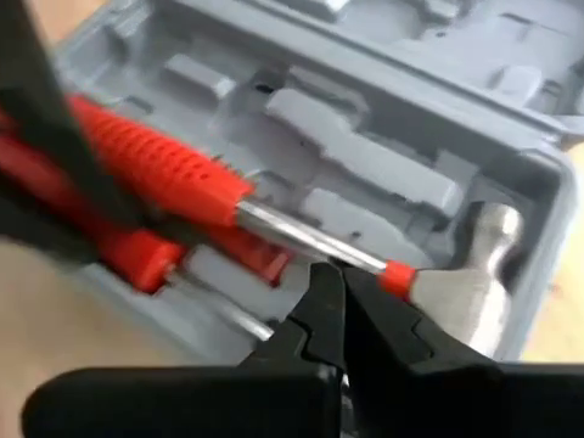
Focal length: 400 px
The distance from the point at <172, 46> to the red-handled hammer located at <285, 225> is 11.2cm.
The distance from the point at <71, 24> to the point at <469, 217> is 21.0cm.
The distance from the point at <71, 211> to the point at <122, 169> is 2.3cm.
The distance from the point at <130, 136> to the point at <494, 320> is 12.5cm.
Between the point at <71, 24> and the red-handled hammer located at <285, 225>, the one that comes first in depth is the red-handled hammer located at <285, 225>.
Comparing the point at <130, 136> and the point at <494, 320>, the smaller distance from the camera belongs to the point at <494, 320>.
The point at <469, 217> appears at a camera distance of 12.7cm.
